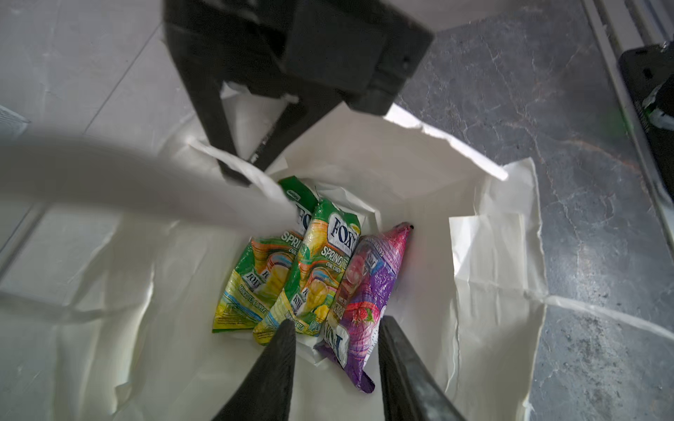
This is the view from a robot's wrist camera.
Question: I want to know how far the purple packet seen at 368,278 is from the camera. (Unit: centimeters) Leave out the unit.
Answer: 19.0

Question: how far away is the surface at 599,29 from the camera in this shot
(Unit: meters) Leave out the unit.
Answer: 0.350

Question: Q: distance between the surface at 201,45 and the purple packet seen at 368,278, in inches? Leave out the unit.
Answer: 6.7

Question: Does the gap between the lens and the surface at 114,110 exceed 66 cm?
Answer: no

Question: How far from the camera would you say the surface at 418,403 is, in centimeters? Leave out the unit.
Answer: 5.7

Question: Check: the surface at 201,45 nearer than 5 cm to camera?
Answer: no

